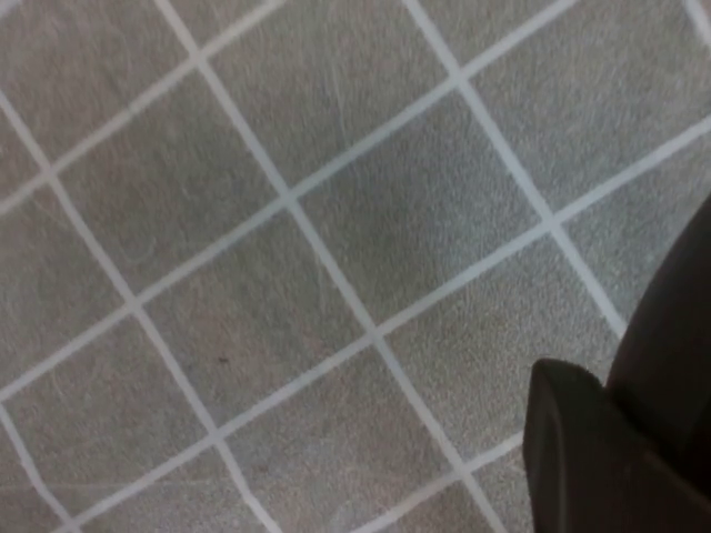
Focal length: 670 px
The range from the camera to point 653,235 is 14 cm.
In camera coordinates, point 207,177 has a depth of 15 cm.
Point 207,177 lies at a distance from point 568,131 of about 8 cm.
